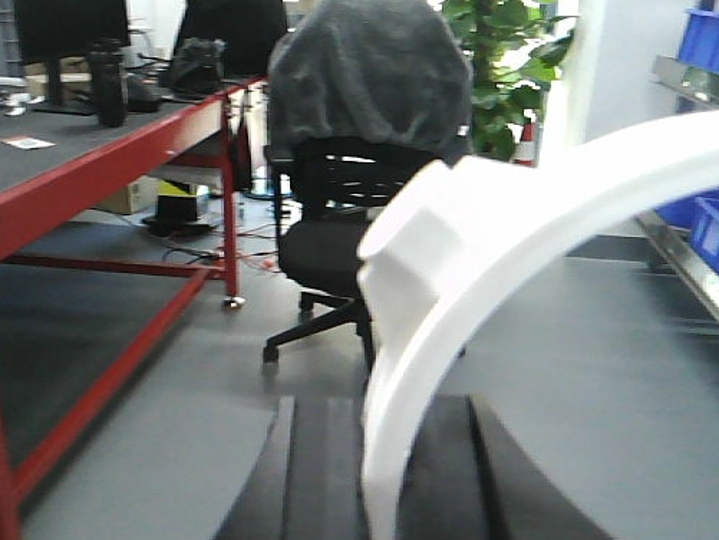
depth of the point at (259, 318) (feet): 8.2
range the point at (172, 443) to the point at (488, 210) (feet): 6.3
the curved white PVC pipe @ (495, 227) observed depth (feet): 0.3
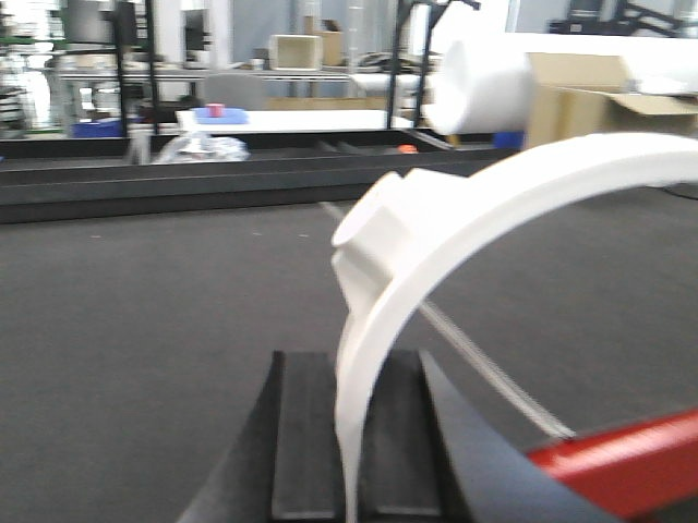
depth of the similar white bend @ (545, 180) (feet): 0.3
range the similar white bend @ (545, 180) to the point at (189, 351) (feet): 2.3
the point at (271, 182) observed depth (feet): 4.2
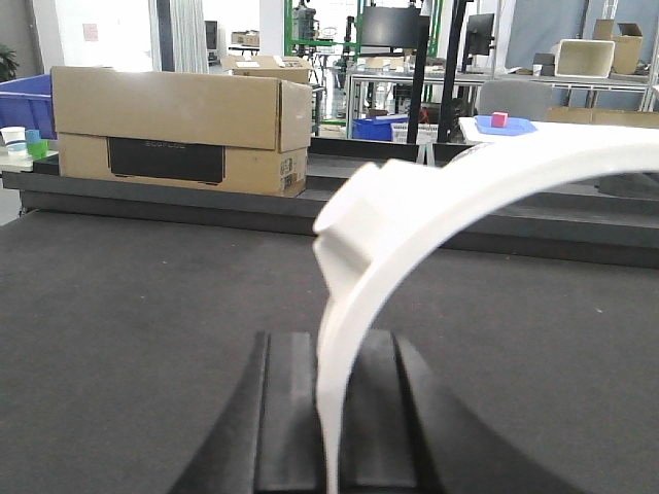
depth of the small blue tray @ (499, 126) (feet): 7.0
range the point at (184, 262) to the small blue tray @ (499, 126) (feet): 5.4
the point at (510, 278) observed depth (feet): 2.8
